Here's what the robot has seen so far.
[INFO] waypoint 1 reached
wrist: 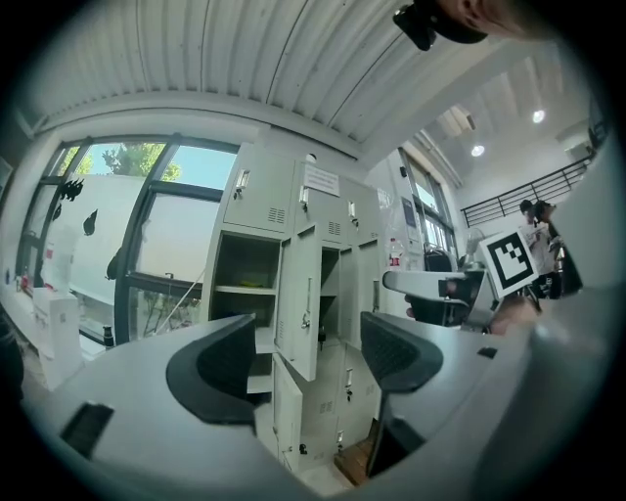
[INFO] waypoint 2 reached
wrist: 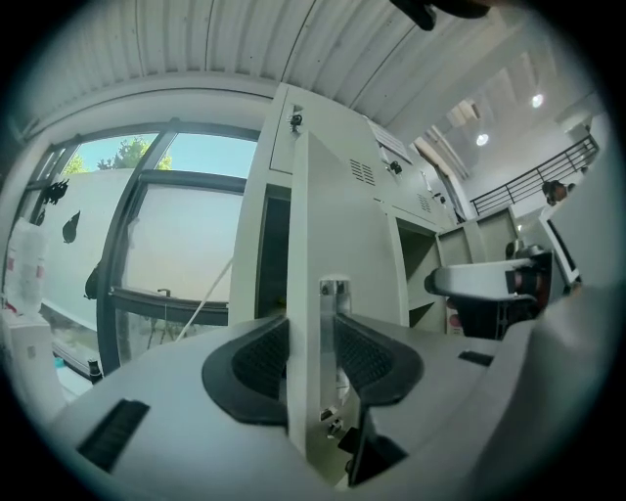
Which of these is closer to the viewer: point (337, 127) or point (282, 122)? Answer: Point (282, 122) is closer to the camera.
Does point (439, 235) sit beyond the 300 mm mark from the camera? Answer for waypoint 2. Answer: yes
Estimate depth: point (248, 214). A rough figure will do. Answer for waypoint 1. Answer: It's about 568 mm away.
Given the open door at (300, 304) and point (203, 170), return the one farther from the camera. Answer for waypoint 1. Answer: Point (203, 170) is deeper.
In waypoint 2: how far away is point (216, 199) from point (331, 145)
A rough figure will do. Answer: Best guess: 903 mm.
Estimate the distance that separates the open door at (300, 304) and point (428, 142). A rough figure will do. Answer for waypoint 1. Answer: Estimated: 5520 mm.
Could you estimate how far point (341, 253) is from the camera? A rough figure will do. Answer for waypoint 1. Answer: 707 mm.
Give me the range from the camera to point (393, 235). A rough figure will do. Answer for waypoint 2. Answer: Somewhere near 299 mm.
